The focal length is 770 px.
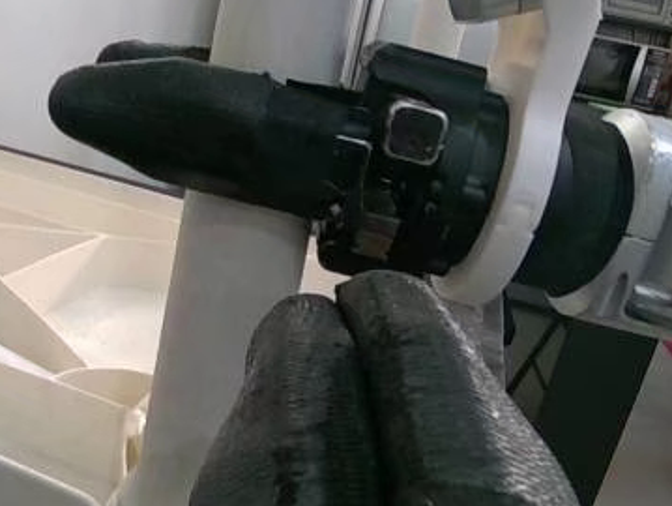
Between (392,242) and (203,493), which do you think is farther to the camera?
(392,242)

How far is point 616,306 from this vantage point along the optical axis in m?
0.208

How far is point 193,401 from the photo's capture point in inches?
8.21

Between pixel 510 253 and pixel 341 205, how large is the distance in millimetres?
42

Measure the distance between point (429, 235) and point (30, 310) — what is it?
172 millimetres

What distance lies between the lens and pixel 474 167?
0.182 meters

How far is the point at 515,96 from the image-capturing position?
7.25 inches

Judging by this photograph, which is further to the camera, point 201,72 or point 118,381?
point 118,381

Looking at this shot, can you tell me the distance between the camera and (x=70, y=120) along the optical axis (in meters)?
0.168

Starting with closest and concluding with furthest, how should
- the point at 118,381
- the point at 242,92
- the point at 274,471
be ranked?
the point at 274,471
the point at 242,92
the point at 118,381

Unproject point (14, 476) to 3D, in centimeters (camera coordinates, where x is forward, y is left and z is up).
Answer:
(22.1, 9.5, -6.6)

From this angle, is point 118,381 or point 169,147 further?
point 118,381

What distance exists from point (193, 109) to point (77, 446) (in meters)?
0.121

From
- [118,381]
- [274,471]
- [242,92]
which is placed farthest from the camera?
[118,381]

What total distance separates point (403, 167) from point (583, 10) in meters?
0.054

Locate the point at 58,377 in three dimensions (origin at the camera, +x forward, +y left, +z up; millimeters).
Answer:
(233, 86, -39)

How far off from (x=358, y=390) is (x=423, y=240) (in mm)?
120

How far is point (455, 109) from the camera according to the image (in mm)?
183

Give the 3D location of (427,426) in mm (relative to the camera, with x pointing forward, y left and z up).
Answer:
(63, -7, -14)

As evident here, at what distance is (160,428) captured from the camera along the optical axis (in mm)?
215

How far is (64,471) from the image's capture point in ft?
0.765

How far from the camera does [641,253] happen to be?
203 millimetres

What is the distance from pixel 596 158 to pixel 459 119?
4.0 cm
